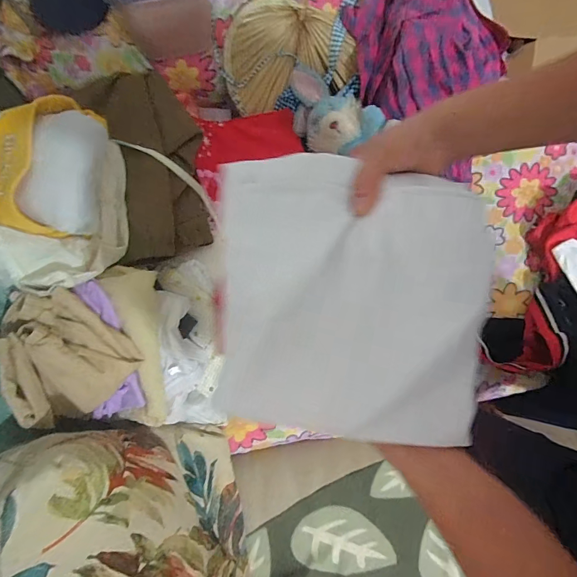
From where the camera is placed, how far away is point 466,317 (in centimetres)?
28.7

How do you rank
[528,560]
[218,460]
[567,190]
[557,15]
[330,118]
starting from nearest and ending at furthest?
[528,560] → [218,460] → [330,118] → [567,190] → [557,15]

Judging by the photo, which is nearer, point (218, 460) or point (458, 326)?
point (458, 326)

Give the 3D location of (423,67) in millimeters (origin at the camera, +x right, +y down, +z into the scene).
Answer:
(252, -415, 652)

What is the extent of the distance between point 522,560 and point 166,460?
48.3cm

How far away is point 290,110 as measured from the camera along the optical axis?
776 mm

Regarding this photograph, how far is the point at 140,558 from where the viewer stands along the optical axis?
17.69 inches

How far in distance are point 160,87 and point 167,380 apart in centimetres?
51.3

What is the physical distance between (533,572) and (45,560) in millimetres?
473

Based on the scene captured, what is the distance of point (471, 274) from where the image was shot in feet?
0.931

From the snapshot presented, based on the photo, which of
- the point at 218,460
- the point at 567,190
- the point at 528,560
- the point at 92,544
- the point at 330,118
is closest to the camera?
the point at 528,560

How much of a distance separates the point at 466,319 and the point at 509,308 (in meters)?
0.571

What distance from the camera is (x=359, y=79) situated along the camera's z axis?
749 millimetres

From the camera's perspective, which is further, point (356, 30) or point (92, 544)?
point (356, 30)

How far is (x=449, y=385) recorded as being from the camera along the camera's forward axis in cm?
28.6

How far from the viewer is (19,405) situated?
0.462m

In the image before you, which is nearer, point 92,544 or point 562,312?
point 92,544

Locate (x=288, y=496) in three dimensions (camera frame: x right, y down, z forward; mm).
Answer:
(1, 409, 684)

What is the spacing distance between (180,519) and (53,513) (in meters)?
0.186

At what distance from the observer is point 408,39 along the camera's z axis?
647mm

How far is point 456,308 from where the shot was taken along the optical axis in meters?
0.288

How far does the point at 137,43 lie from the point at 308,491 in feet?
3.130

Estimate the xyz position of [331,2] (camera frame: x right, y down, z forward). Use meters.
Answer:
(0.092, -0.608, 0.739)
